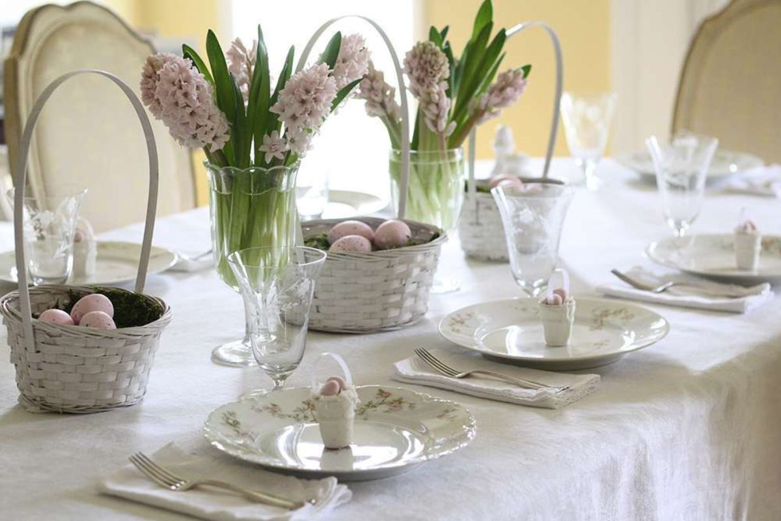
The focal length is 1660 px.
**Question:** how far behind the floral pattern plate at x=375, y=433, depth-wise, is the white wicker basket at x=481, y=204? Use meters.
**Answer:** About 0.73 m.

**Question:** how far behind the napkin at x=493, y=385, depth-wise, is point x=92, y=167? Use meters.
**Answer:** About 1.32 m.

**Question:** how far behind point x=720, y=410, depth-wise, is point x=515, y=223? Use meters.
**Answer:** About 0.27 m.

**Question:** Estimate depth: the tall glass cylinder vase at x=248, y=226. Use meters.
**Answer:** About 1.81 m.

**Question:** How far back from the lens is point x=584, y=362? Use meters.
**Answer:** About 1.77 m.

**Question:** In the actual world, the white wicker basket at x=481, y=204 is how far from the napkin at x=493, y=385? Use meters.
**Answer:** About 0.63 m.

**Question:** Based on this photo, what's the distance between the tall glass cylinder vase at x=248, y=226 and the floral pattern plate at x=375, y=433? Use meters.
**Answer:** About 0.34 m.

